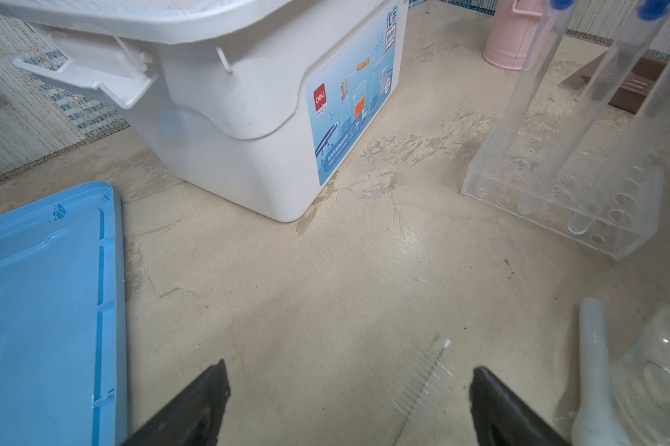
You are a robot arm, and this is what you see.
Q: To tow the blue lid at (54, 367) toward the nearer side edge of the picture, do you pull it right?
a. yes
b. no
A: b
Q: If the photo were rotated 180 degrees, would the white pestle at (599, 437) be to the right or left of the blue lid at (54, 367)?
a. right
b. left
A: b
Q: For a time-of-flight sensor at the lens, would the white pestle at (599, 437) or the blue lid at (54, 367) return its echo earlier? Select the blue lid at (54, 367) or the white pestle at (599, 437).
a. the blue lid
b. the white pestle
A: b
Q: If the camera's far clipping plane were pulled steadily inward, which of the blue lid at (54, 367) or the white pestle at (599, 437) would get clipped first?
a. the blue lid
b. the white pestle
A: a
